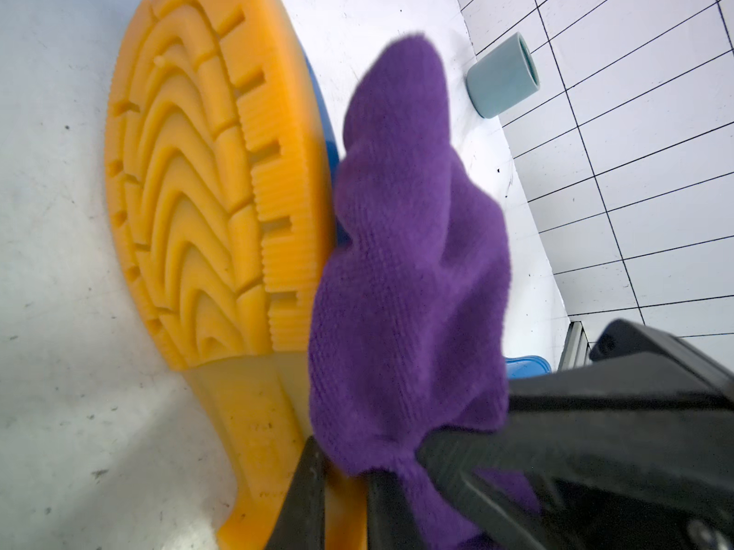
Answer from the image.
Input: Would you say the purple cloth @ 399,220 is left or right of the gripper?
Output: right
